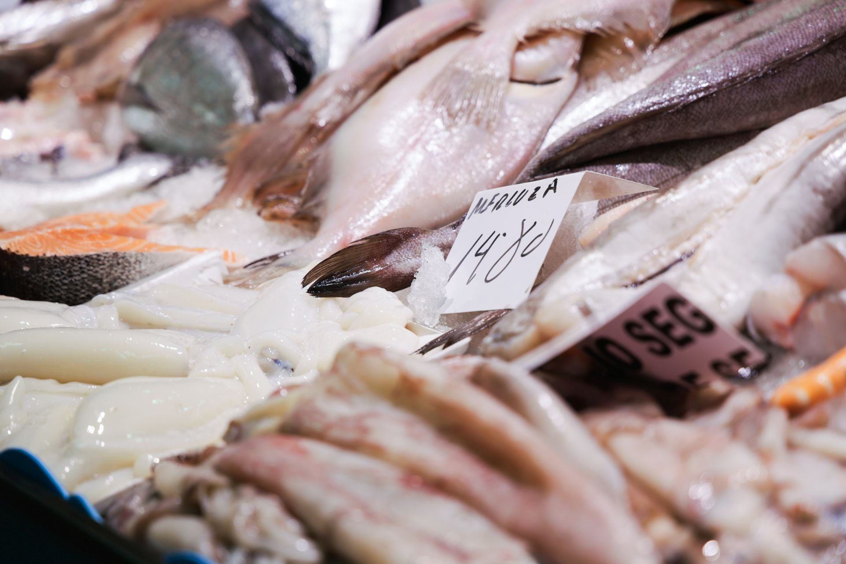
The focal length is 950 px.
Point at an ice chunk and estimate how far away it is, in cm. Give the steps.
Position in the image: (429, 287)
Opposite edges: (424, 324), (434, 246)
Apparent span = √((434 - 424)² + (324 - 246)²) = 79 px
Actual span ≈ 4.5 cm
Depth = focal length × actual span / apparent span = 950 × 4.5 / 79 = 54.1 cm
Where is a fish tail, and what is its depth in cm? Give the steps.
Position in the image: (372, 263)
Opposite edges: (305, 287), (450, 241)
Apparent span = √((450 - 305)² + (287 - 241)²) = 152 px
Actual span ≈ 9.0 cm
Depth = focal length × actual span / apparent span = 950 × 9.0 / 152 = 56.2 cm
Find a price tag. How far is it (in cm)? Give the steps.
Position in the image: (659, 342)
Opposite edges: (518, 358), (766, 355)
Apparent span = √((766 - 518)² + (358 - 355)²) = 248 px
Actual span ≈ 9.6 cm
Depth = focal length × actual span / apparent span = 950 × 9.6 / 248 = 36.8 cm
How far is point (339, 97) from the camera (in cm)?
77.6
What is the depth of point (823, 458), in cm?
34.7
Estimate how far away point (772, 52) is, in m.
0.560
